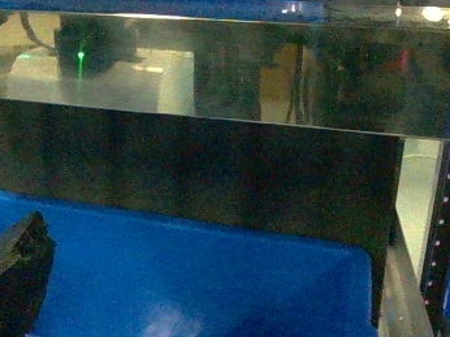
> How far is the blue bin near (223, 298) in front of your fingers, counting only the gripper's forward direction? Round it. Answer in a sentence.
The gripper's remaining advance to be level with the blue bin near (223, 298) is 27 cm.
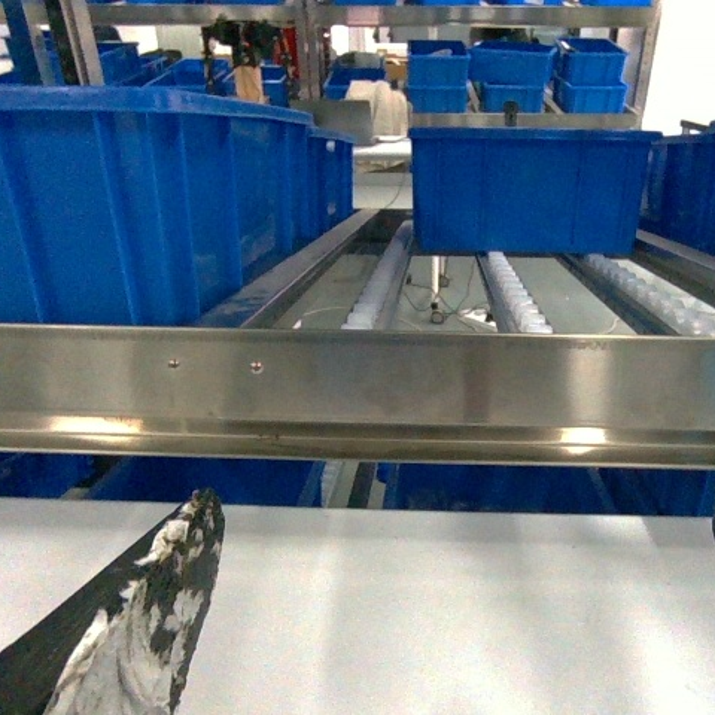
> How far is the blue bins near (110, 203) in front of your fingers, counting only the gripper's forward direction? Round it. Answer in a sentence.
The gripper's remaining advance to be level with the blue bins near (110, 203) is 30 cm.
